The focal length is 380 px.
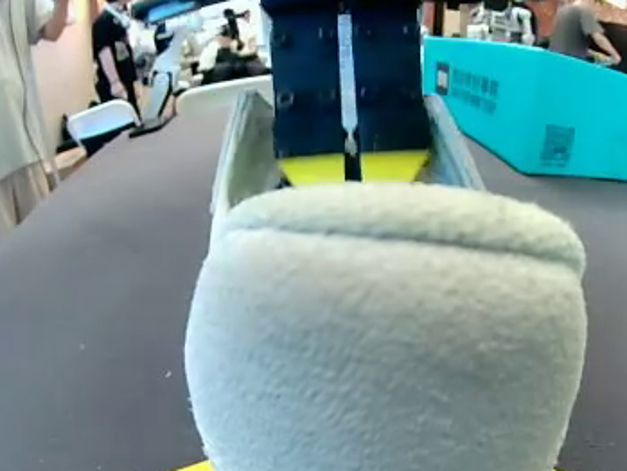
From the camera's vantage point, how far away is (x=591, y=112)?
12.51 inches

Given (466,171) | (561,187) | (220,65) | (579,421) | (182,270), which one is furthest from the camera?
(220,65)

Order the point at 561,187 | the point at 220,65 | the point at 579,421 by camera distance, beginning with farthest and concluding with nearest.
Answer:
the point at 220,65 > the point at 561,187 > the point at 579,421

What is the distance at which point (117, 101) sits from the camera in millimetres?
1614

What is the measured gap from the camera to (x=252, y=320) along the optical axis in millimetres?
52

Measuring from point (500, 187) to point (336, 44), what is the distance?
0.921 ft

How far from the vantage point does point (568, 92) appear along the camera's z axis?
1.015ft

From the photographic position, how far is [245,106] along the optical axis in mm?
112

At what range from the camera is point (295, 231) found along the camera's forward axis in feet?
0.176

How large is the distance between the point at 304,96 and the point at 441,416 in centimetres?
9.3

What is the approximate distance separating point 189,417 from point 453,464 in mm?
133

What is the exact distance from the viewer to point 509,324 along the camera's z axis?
0.046 meters

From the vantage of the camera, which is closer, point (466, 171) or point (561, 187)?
point (466, 171)

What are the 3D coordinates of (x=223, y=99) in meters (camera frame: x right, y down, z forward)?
(-0.311, -0.470, 1.213)

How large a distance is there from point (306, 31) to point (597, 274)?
23.6cm

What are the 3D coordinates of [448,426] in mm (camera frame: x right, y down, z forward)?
(19, 27, 47)

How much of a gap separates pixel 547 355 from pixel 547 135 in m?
0.376

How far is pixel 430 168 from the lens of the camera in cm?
11.2

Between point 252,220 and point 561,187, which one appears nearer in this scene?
point 252,220

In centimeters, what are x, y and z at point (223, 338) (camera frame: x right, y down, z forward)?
(-1.4, 1.5, 5.4)

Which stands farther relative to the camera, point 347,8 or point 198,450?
point 198,450

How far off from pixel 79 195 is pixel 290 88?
47.5 cm

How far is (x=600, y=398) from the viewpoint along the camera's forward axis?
125 mm
